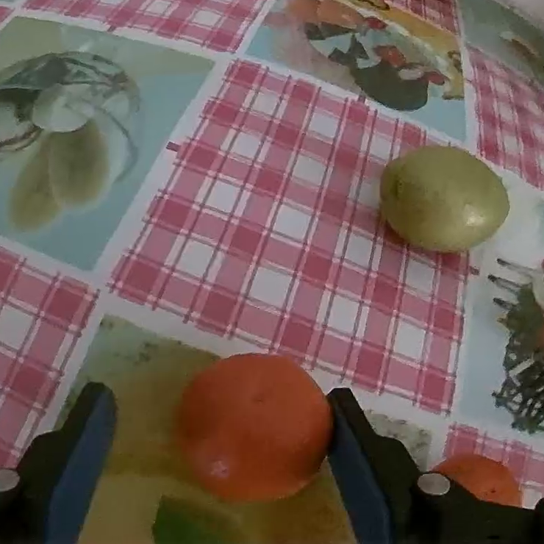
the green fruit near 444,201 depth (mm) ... 134
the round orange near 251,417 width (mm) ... 38
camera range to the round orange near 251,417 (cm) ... 10.0
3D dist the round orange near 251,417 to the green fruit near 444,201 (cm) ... 9.5
